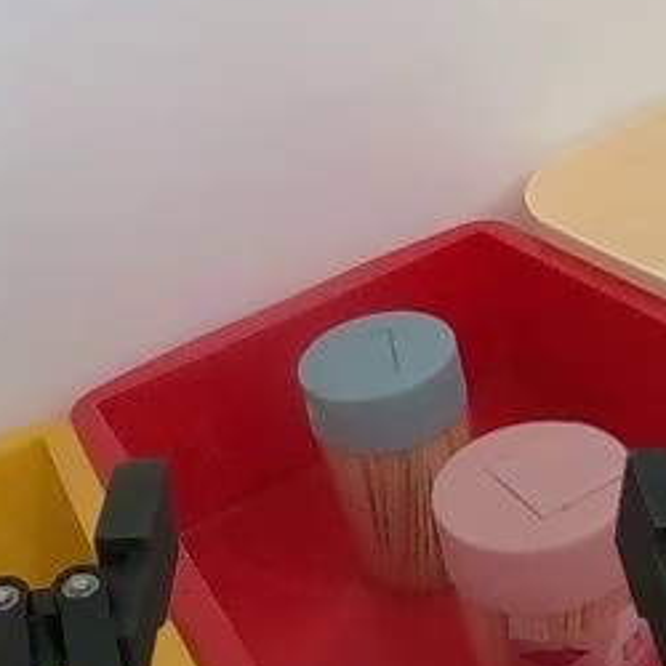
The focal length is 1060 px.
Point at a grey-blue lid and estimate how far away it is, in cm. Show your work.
Location: (384, 376)
Endpoints: (308, 402), (460, 364)
Size in pixels = √((460 - 308)² + (402 - 364)²) = 157 px
Real size ≈ 4.7 cm
Distance = focal length · real size / size in pixels = 1060 · 4.7 / 157 = 31.7 cm
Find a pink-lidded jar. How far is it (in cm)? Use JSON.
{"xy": [526, 502], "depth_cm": 25.0}
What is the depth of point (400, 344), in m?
0.32
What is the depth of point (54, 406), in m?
0.39
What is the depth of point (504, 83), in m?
0.42
